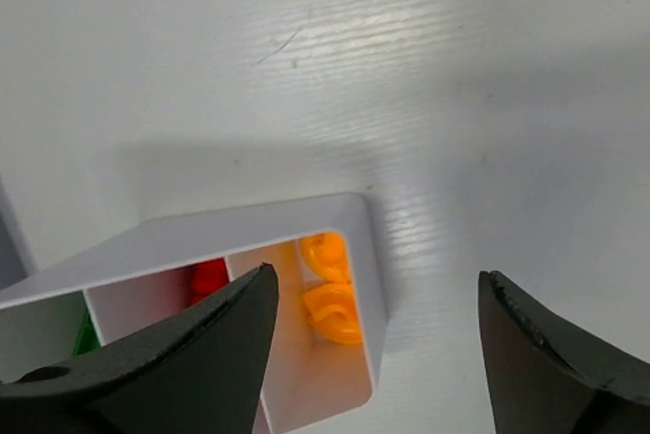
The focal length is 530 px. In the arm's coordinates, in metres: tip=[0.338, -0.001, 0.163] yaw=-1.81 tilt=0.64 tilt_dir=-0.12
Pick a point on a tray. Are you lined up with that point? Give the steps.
Tray: at (237, 220)
Where the gripper would land if it went straight down: (413, 180)
Offset right in the picture ≈ -0.092 m
Offset up in the picture ≈ -0.017 m
Picture right, in the arm's axes = (cos(yaw), sin(yaw)) = (cos(-1.81), sin(-1.81)) = (-0.237, -0.972)
Picture up, in the arm's axes = (-sin(yaw), cos(yaw)) = (0.972, -0.237)
Move = offset right × picture right + offset up × picture up = -0.092 × (-0.237, -0.972) + (-0.017) × (0.972, -0.237) = (0.005, 0.093) m
Target = tip + move = (0.338, -0.001) + (0.005, 0.093) = (0.343, 0.092) m
Length of the move = √(0.005² + 0.093²) = 0.093 m
Lined up (within 0.02 m)? 0.093 ≥ 0.02, so no
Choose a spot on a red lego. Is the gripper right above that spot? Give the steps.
Red lego: at (210, 278)
Where the gripper would land if it went straight down: (413, 180)
Offset right in the picture ≈ -0.102 m
Offset up in the picture ≈ -0.045 m
Picture right, in the arm's axes = (cos(yaw), sin(yaw)) = (cos(-1.81), sin(-1.81)) = (-0.237, -0.972)
Picture up, in the arm's axes = (-sin(yaw), cos(yaw)) = (0.972, -0.237)
Move = offset right × picture right + offset up × picture up = -0.102 × (-0.237, -0.972) + (-0.045) × (0.972, -0.237) = (-0.020, 0.110) m
Target = tip + move = (0.338, -0.001) + (-0.020, 0.110) = (0.318, 0.109) m
Length of the move = √((-0.020)² + 0.110²) = 0.112 m
Lined up (within 0.02 m)? 0.112 ≥ 0.02, so no
